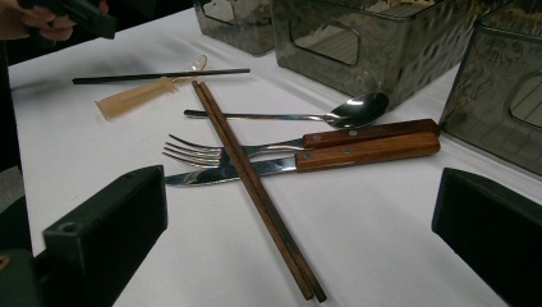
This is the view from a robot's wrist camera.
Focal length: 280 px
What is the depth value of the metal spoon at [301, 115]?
~240 millimetres

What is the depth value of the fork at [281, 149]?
~211 millimetres

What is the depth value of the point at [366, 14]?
~197 millimetres

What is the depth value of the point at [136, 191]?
~76 millimetres

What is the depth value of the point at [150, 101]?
~298 millimetres

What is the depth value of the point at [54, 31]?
~303 millimetres

